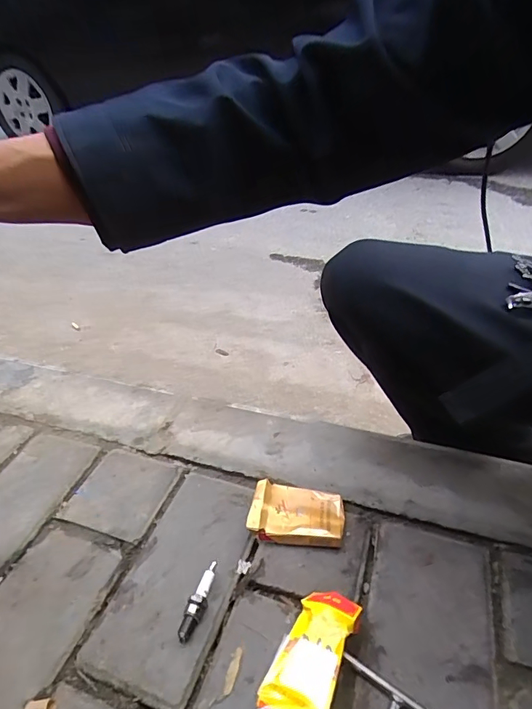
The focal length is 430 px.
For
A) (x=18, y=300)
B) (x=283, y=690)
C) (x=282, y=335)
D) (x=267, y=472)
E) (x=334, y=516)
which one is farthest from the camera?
(x=18, y=300)

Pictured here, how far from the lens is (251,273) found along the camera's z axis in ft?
4.81

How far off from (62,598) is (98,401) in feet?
1.04

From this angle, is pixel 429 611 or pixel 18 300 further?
pixel 18 300

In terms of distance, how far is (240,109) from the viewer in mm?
278

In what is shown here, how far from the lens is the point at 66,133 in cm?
27.3

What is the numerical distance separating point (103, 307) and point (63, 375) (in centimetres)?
60.5

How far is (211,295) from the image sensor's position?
134.9 centimetres

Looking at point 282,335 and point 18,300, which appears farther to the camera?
point 18,300

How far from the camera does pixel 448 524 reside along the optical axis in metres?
0.51

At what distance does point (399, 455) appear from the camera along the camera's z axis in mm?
587

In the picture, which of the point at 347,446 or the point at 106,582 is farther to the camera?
the point at 347,446

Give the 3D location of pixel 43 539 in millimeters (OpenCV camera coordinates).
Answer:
(-268, 222, 519)

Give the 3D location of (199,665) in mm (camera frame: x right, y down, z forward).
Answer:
(-63, 293, 407)

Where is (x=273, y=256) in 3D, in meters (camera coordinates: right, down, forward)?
(0.026, -0.336, 1.484)

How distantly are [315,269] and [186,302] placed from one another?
426 millimetres

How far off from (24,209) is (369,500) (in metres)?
0.47

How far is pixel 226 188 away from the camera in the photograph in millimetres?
306

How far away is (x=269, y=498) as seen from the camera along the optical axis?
52.6 centimetres

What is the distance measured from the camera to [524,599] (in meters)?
0.44

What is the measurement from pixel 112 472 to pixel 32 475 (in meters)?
0.11

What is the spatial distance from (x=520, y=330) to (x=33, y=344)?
3.953ft

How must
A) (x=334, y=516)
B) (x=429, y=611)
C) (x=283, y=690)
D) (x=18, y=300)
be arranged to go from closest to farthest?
(x=283, y=690), (x=429, y=611), (x=334, y=516), (x=18, y=300)
